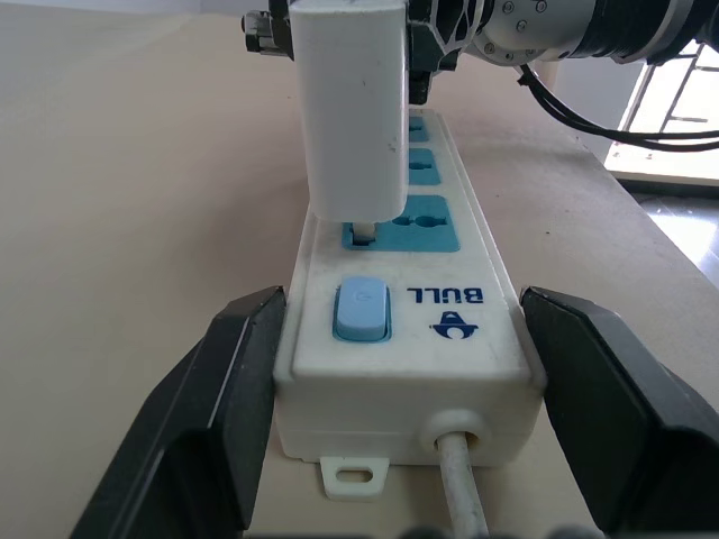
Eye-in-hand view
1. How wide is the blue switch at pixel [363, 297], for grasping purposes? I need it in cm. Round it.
1 centimeter
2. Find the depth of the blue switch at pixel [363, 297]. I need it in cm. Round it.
10 centimeters
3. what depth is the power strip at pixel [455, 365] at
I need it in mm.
86 millimeters
